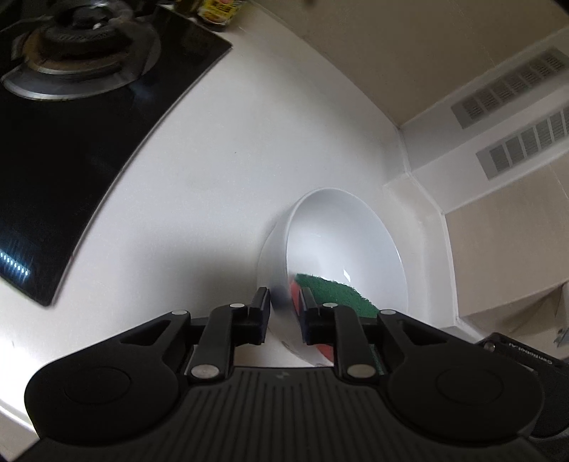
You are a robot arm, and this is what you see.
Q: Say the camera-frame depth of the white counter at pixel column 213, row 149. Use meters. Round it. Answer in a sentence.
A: The estimated depth of the white counter at pixel column 213, row 149 from the camera is 0.26 m.
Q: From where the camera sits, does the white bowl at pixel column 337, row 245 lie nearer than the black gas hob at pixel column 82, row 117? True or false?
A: False.
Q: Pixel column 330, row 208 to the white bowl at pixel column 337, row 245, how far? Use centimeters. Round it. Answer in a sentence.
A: Taking depth into account, pixel column 330, row 208 and the white bowl at pixel column 337, row 245 are 4 cm apart.
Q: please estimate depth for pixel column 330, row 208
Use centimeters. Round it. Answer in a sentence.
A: Along the camera's viewing axis, pixel column 330, row 208 is 25 cm out.
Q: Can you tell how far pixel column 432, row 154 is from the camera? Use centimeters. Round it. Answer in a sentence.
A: Measured from the camera, pixel column 432, row 154 is 42 cm away.
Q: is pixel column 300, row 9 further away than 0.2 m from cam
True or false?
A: True.
